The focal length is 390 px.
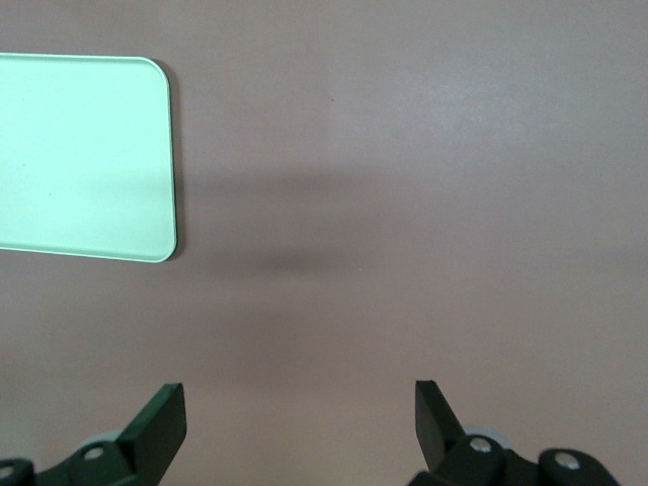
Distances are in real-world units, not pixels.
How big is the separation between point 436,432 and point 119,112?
54.5cm

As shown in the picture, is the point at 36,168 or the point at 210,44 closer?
the point at 210,44

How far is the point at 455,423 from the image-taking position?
4.60 inches

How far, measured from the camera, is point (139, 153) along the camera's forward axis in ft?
1.700

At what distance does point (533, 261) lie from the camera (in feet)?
1.596

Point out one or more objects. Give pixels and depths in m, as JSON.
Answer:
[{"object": "tray", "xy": [86, 157], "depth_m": 0.530}]

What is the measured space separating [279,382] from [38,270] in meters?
0.405

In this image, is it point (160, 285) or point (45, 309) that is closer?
point (160, 285)

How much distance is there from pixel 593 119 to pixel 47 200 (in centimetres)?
71.5

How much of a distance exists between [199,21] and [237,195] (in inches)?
8.41

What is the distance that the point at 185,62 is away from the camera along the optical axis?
484 millimetres

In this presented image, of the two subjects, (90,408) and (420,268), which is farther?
(90,408)

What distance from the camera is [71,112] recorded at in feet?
1.695

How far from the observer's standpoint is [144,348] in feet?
1.975

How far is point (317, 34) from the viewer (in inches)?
17.92

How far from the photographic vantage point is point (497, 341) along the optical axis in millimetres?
519

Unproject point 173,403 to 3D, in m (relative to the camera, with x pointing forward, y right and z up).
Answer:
(0.138, -0.054, -0.056)

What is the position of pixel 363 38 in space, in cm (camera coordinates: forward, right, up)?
(45.0, 4.3, 23.7)
